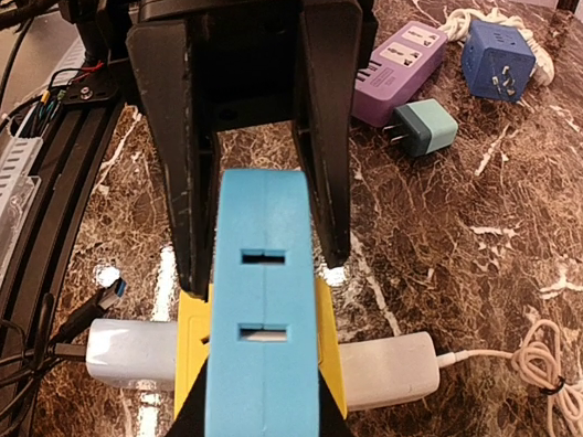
Q: Would a person facing the camera need to reach to their right to get the teal plug near x=422, y=126?
A: no
Q: Sweeping a vertical line from the image's left edge toward its right, would it reach the purple power strip before the dark-blue cube plug near x=498, y=60?
A: yes
Q: Which way, left or right, would I slide the gripper in a photo edit to move it away from the dark-blue cube plug near x=498, y=60?
A: left
Q: Pushing the purple power strip leftward: does that bring it nearer the image centre?
A: yes
Q: Splitting the image down the middle, would the right piece hold more or less of the teal plug near x=422, y=126 than the left piece?
A: more
Q: Starting at the camera, which would the arm touch after the shorter straight move, the purple power strip or the yellow block near x=194, y=312?
A: the yellow block
